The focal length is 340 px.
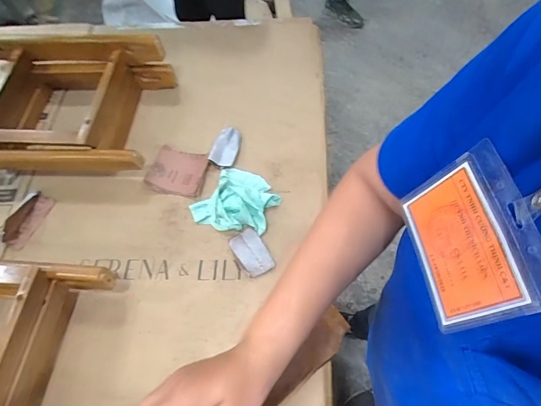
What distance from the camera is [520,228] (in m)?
0.18

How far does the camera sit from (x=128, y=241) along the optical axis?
0.82 metres

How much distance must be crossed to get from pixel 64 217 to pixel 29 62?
44.7cm

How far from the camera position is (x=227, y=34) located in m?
1.09

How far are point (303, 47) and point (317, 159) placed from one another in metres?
0.49

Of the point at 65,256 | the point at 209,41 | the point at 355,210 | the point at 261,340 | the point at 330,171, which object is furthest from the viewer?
the point at 330,171

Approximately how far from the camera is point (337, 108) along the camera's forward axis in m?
1.66

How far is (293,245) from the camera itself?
777 mm

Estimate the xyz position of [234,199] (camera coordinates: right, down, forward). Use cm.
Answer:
(-8.1, -0.9, 80.2)

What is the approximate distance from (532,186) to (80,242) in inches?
34.74

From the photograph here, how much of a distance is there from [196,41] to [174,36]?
6.5cm

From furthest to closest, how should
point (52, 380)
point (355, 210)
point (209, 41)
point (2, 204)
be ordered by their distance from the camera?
point (209, 41)
point (2, 204)
point (52, 380)
point (355, 210)

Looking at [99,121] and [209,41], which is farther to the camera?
[209,41]

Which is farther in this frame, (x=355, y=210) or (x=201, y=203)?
(x=201, y=203)

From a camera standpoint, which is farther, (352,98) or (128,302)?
(352,98)

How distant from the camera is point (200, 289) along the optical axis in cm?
75.9

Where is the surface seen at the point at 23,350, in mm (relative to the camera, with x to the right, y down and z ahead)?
(-433, 260, 640)

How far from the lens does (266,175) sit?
857 millimetres

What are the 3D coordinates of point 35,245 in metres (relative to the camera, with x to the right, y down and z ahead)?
(-0.544, 0.100, 0.844)

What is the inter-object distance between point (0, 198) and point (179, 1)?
109.7 centimetres

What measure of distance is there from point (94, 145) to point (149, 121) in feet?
0.54

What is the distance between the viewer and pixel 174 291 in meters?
0.76

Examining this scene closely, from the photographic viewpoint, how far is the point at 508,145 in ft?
0.62
